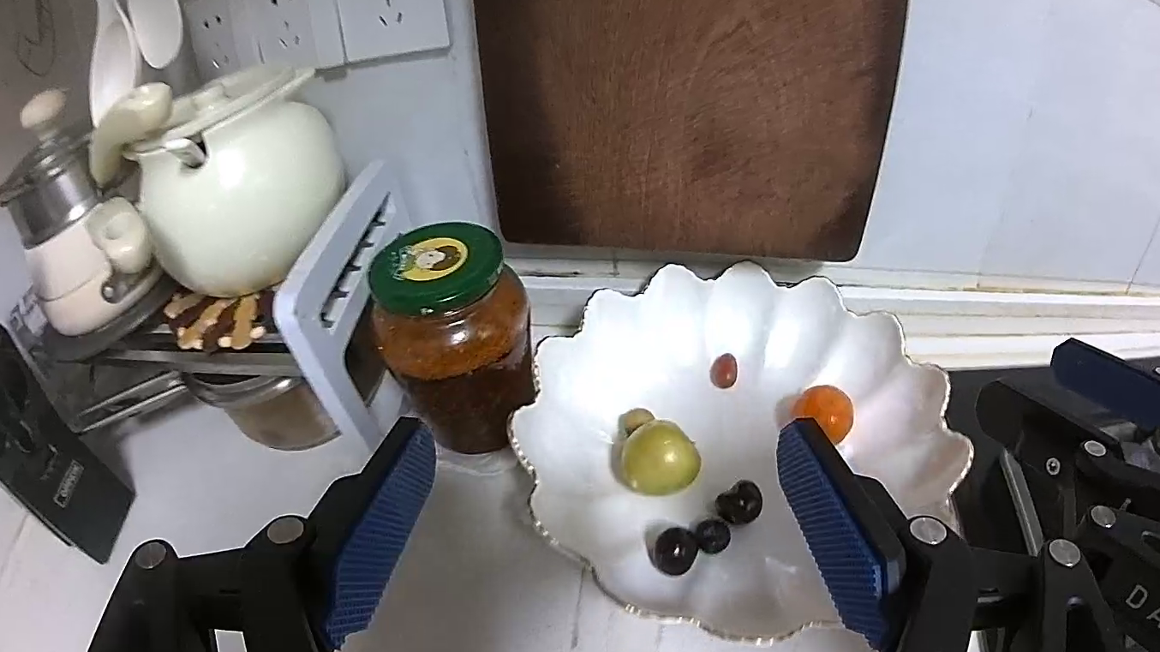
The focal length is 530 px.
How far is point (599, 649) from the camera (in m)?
0.245
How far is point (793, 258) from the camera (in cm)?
40.3
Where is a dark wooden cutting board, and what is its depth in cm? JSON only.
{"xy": [688, 2], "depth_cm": 27.0}
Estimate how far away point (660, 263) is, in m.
0.419
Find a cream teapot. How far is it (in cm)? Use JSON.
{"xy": [236, 181], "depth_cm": 24.7}
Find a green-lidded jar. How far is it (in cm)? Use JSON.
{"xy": [449, 336], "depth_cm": 28.3}
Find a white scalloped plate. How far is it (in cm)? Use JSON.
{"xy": [911, 387], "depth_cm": 31.9}
